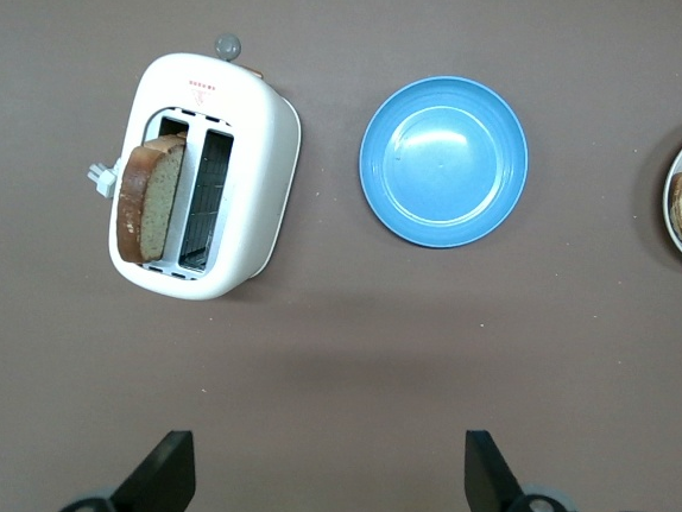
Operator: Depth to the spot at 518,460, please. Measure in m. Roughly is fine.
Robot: 0.61 metres
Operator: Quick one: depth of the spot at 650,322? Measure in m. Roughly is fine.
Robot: 0.58 metres
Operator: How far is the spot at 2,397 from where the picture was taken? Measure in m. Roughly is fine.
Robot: 0.64 metres
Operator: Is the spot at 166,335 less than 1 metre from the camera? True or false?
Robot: true
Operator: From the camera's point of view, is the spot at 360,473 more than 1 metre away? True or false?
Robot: false
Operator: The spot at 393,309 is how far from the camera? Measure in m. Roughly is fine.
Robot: 0.59 metres
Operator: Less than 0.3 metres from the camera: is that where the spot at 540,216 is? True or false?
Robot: false
